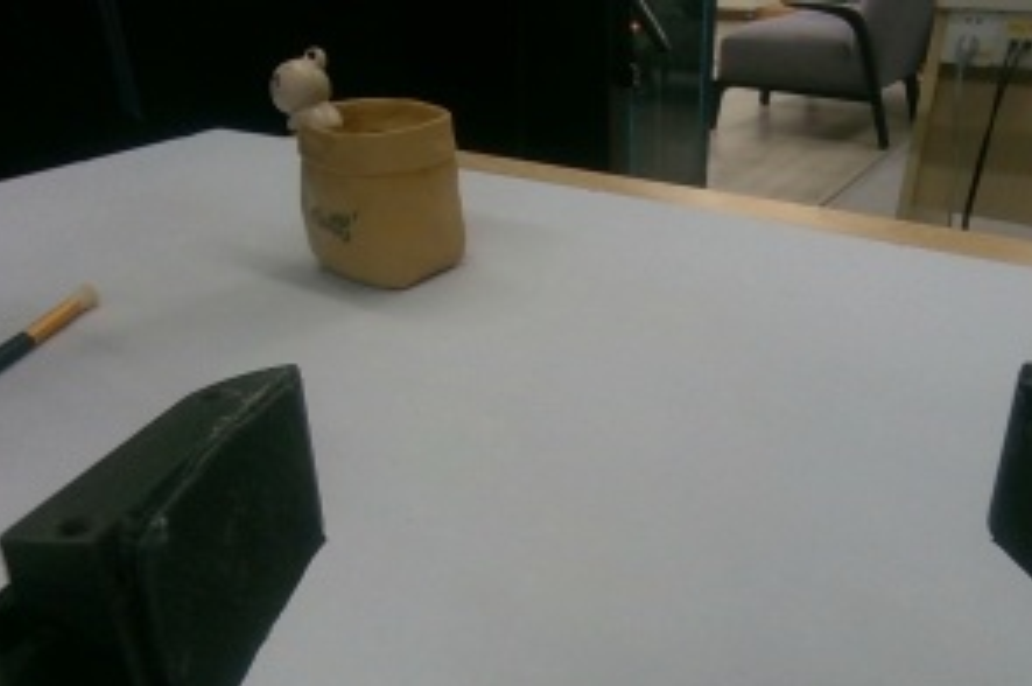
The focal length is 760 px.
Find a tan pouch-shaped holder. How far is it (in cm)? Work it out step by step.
Pixel: (383, 204)
Edge pixels: (301, 197), (455, 188)
Size in pixels = √((455 - 301)² + (197 - 188)²) = 154 px
Real size ≈ 7.6 cm
Depth = focal length · real size / size in pixels = 760 · 7.6 / 154 = 37.5 cm
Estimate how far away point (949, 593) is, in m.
0.208
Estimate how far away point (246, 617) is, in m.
0.077
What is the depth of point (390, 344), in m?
0.337
